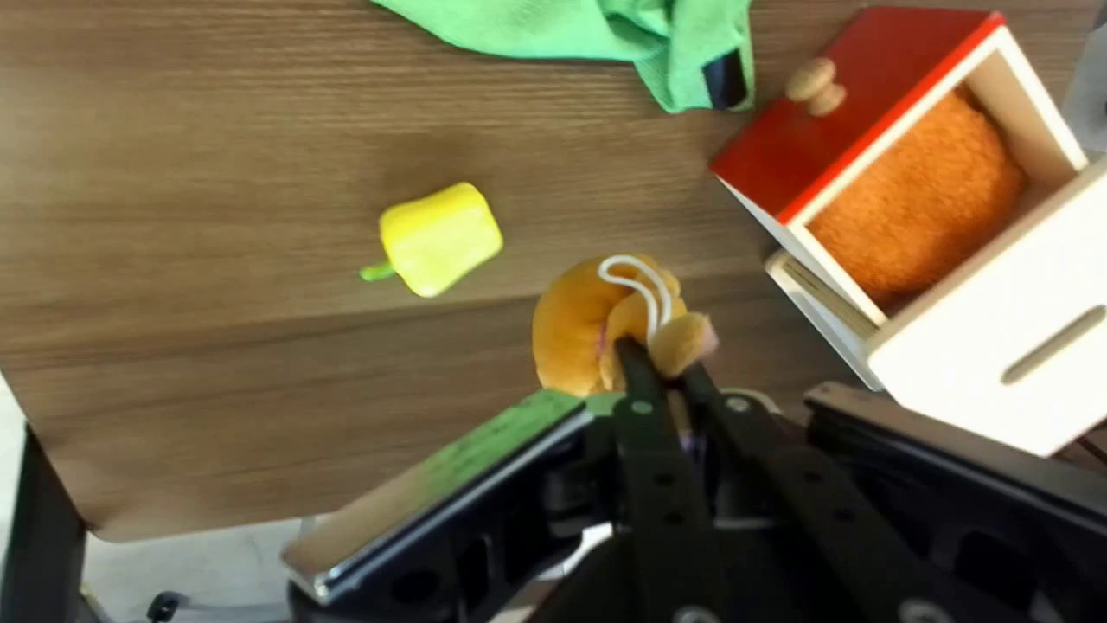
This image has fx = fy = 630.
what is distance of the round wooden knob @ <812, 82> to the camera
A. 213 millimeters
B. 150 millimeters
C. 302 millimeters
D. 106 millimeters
C
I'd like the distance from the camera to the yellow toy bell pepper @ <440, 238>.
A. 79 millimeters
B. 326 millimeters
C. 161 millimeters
B
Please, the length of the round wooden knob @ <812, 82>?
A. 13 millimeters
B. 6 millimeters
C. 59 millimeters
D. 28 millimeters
D
